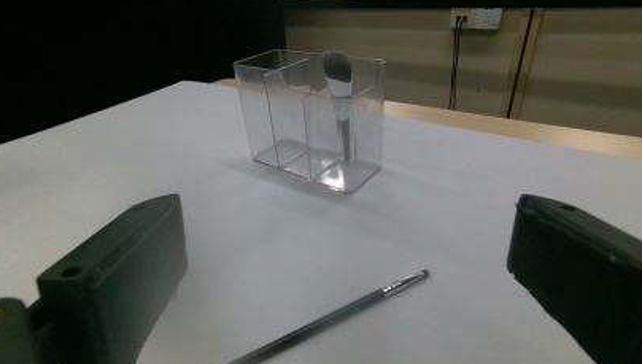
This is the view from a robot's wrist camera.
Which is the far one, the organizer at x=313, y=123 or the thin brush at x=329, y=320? The organizer is further away.
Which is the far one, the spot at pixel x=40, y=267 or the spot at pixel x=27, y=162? The spot at pixel x=27, y=162 is further away.
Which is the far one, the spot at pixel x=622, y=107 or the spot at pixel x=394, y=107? The spot at pixel x=622, y=107 is further away.
